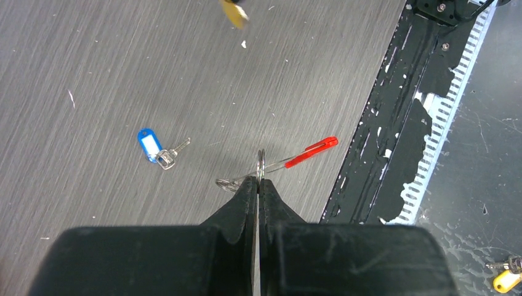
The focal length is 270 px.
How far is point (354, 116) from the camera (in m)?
0.38
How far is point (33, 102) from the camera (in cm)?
34.8
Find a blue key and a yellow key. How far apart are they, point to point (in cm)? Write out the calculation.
Blue key: pixel (147, 139), depth ≈ 35.2 cm
Yellow key: pixel (508, 280), depth ≈ 38.1 cm
Difference across the image ≈ 54.6 cm
Depth difference = 38.1 - 35.2 = 2.9 cm
Total distance = √(difference across the image² + depth difference²) = √(54.6² + 2.9²) = 54.7 cm
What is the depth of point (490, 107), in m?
0.39
